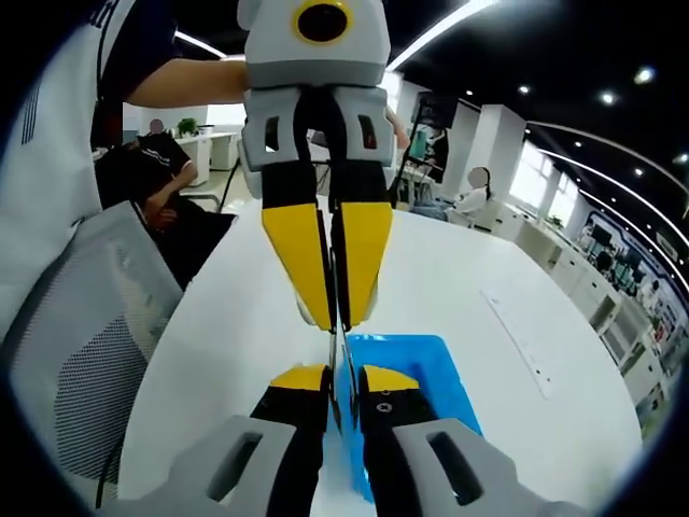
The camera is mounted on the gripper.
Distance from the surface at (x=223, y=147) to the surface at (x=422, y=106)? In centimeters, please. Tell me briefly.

About 317.6 cm.

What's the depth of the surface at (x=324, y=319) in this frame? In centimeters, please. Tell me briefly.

Estimated at 8.1 cm.

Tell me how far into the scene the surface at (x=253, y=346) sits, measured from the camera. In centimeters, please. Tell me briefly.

Roughly 24.3 cm from the viewpoint.

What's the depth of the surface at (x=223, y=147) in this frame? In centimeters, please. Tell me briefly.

Looks like 305.8 cm.

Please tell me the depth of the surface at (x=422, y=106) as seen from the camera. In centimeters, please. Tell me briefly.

Around 154.8 cm.

